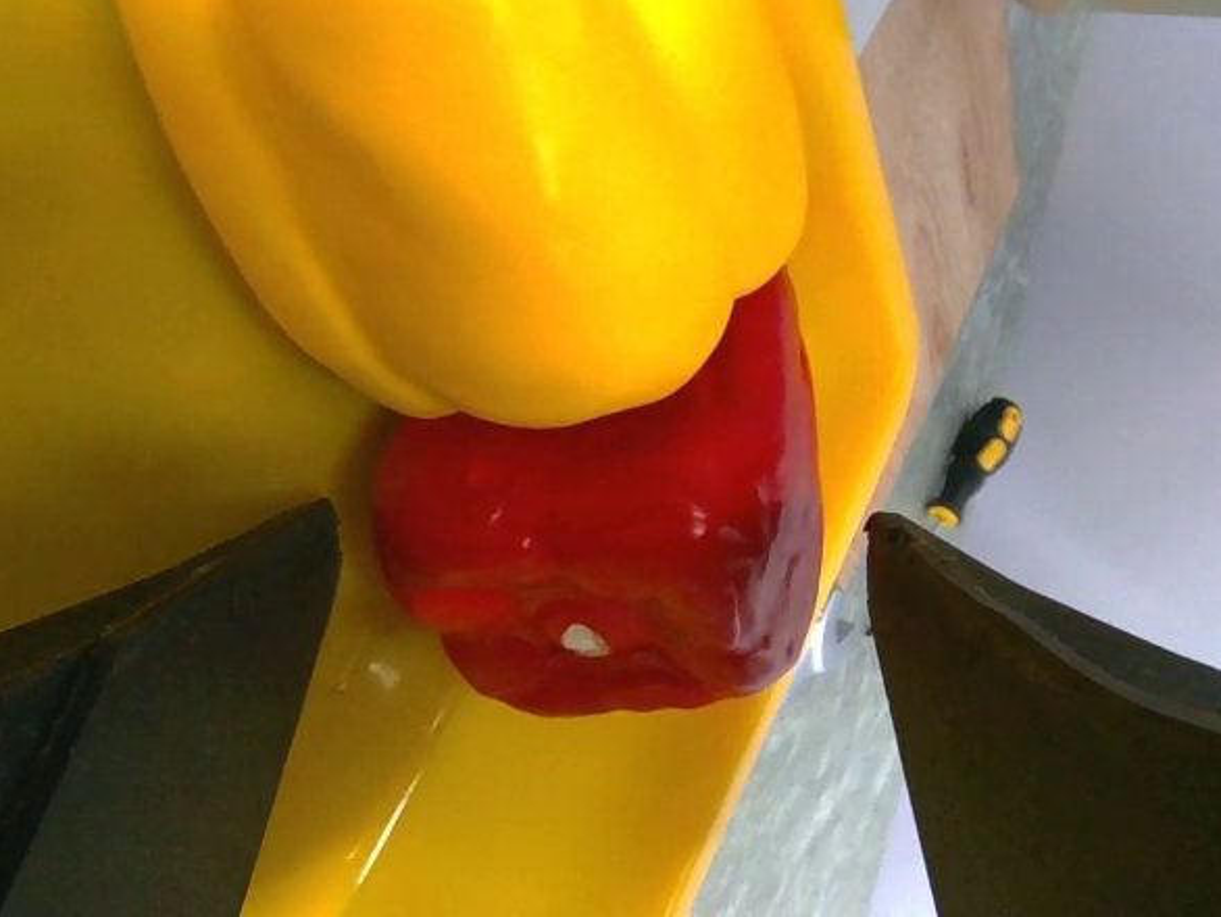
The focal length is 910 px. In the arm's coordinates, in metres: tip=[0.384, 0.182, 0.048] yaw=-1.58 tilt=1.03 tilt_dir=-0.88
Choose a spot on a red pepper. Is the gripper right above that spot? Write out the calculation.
Red pepper: at (601, 547)
Spot straight below the gripper: (592, 526)
Error right in the picture ~ -0.014 m
Error up in the picture ~ 0.006 m (measured parallel to the ground, though from here the point appears below the landing spot)
Picture right, in the arm's axes = (cos(yaw), sin(yaw)) = (cos(-1.58), sin(-1.58)) = (-0.009, -1.000)
Picture up, in the arm's axes = (-sin(yaw), cos(yaw)) = (1.000, -0.009)
Move = error right * picture right + error up * picture up = -0.014 * (-0.009, -1.000) + 0.006 * (1.000, -0.009) = (0.006, 0.014) m
Goal = tip + move = (0.384, 0.182) + (0.006, 0.014) = (0.390, 0.196) m
Length of the move = sqrt(0.006**2 + 0.014**2) = 0.015 m
Lined up (within 0.02 m)? 0.015 < 0.02, so yes
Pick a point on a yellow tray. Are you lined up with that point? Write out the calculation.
Yellow tray: at (30, 411)
Spot straight below the gripper: (592, 526)
Error right in the picture ~ -0.066 m
Error up in the picture ~ 0.028 m
Picture right, in the arm's axes = (cos(yaw), sin(yaw)) = (cos(-1.58), sin(-1.58)) = (-0.009, -1.000)
Picture up, in the arm's axes = (-sin(yaw), cos(yaw)) = (1.000, -0.009)
Move = error right * picture right + error up * picture up = -0.066 * (-0.009, -1.000) + 0.028 * (1.000, -0.009) = (0.029, 0.066) m
Goal = tip + move = (0.384, 0.182) + (0.029, 0.066) = (0.413, 0.248) m
Length of the move = sqrt(0.029**2 + 0.066**2) = 0.072 m
Lined up (within 0.02 m)? 0.072 >= 0.02, so no
